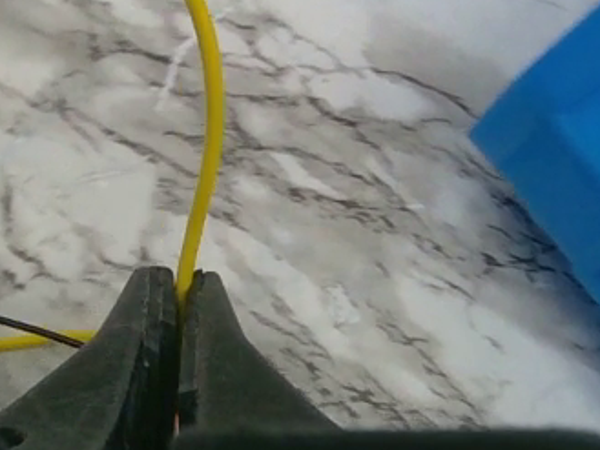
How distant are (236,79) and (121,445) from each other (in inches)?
6.36

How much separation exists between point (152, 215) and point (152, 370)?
11.3 centimetres

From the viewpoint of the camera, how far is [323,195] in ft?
0.708

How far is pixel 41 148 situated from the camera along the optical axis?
20.5cm

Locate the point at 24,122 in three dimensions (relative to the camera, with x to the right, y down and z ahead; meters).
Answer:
(-0.075, -0.028, 0.207)

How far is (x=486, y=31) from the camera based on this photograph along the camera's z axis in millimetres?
242

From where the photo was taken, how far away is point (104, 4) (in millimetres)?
222

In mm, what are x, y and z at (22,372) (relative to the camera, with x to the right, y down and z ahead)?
(-68, 36, 188)

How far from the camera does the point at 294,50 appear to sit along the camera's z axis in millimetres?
228

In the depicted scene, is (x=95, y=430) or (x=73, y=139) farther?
(x=73, y=139)

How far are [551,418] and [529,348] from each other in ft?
0.058

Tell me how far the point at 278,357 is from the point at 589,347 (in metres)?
0.082

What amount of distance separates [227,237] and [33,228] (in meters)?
0.050

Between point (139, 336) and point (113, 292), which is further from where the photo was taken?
point (113, 292)

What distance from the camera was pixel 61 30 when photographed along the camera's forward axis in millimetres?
217

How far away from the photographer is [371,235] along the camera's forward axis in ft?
0.704

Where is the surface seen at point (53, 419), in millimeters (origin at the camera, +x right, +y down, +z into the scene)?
(-25, 19, 78)

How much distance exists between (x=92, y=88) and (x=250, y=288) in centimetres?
7.1

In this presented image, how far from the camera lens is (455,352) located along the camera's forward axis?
209 mm

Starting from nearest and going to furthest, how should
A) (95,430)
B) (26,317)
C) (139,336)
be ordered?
(95,430)
(139,336)
(26,317)

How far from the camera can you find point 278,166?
216mm

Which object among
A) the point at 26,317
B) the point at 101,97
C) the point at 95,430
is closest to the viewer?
the point at 95,430

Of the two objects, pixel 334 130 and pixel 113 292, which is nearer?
pixel 113 292
